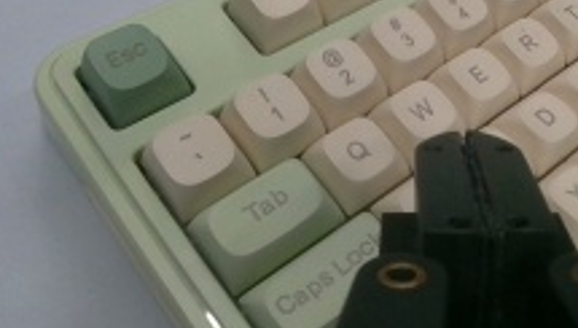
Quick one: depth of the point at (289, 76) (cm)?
14.6
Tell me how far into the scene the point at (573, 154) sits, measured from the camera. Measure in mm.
131
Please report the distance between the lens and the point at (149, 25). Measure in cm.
15.0
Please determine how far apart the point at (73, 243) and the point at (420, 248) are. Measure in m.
0.104
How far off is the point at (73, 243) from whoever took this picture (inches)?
6.1
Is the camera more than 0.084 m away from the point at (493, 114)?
yes
